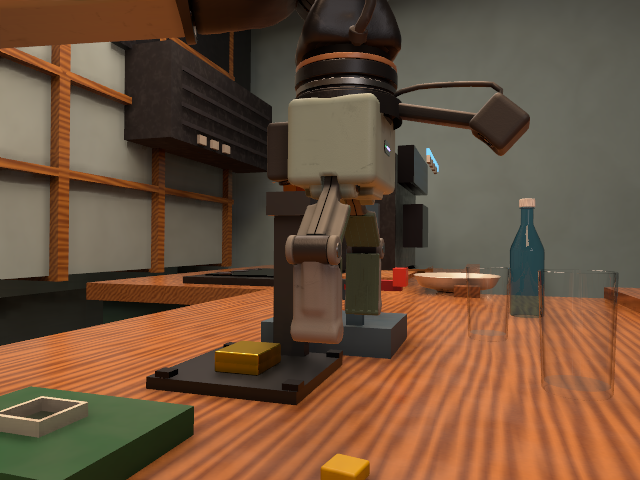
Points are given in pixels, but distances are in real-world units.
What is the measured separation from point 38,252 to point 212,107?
3.597 ft

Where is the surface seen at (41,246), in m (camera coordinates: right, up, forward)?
(-1.006, -0.023, 1.810)

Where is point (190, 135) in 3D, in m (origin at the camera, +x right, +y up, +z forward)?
(-0.595, 0.480, 2.303)

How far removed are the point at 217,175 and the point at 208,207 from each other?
225mm

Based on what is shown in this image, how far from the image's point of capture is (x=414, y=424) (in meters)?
0.407

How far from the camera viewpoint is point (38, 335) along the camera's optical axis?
105.20 inches

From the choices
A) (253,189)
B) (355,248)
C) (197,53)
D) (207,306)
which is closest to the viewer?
(355,248)

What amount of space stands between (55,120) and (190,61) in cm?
70.6

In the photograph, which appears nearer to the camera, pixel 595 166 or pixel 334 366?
pixel 334 366

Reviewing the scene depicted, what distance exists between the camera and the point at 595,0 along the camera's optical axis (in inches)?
115.99

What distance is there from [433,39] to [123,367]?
315.9cm

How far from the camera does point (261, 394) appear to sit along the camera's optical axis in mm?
463

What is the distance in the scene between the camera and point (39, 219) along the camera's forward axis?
1.802 metres

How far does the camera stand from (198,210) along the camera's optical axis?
9.258ft

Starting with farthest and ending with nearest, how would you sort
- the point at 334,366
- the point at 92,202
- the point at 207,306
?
the point at 92,202 > the point at 207,306 > the point at 334,366

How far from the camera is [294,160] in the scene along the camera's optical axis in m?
0.285

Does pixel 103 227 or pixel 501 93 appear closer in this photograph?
pixel 501 93

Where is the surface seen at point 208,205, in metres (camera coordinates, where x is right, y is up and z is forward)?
(-0.651, 0.201, 2.926)

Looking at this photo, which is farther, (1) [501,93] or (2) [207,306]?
(2) [207,306]

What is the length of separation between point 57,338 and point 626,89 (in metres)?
3.208

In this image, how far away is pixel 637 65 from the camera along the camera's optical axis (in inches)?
113.31

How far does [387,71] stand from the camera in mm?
291

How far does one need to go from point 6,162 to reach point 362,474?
173.4cm
